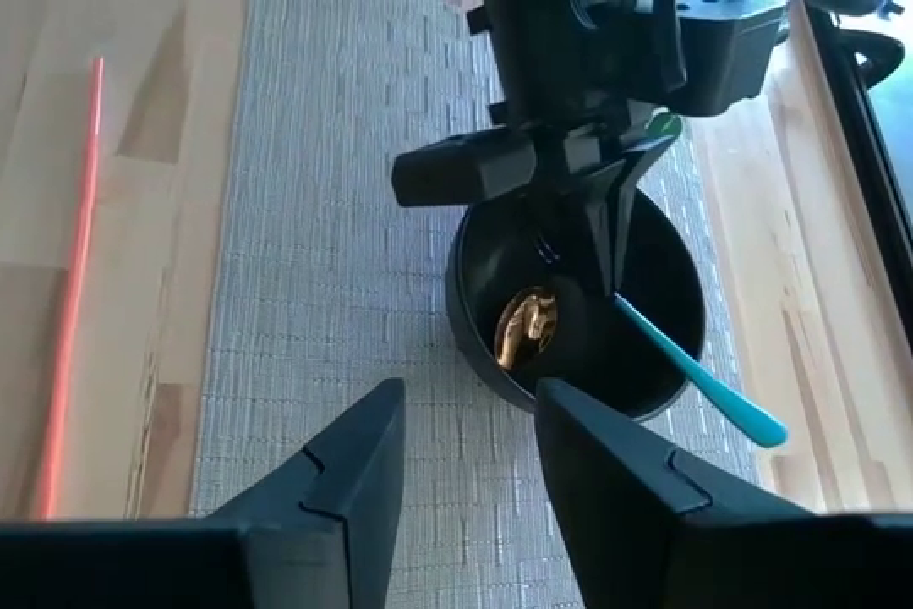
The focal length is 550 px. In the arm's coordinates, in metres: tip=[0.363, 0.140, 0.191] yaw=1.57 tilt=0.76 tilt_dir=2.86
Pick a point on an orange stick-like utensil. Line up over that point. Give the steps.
Orange stick-like utensil: at (75, 290)
Spot straight below the gripper: (346, 474)
Offset right in the picture ≈ -0.144 m
Offset up in the picture ≈ 0.085 m
Picture right, in the arm's axes = (cos(yaw), sin(yaw)) = (cos(1.57), sin(1.57)) = (0.001, 1.000)
Picture up, in the arm's axes = (-sin(yaw), cos(yaw)) = (-1.000, 0.001)
Move = offset right × picture right + offset up × picture up = -0.144 × (0.001, 1.000) + 0.085 × (-1.000, 0.001) = (-0.085, -0.144) m
Goal = tip + move = (0.363, 0.140) + (-0.085, -0.144) = (0.278, -0.004) m
Distance to move = √((-0.085)² + (-0.144)²) = 0.167 m
Lined up already (within 0.02 m)? 0.167 ≥ 0.02, so no
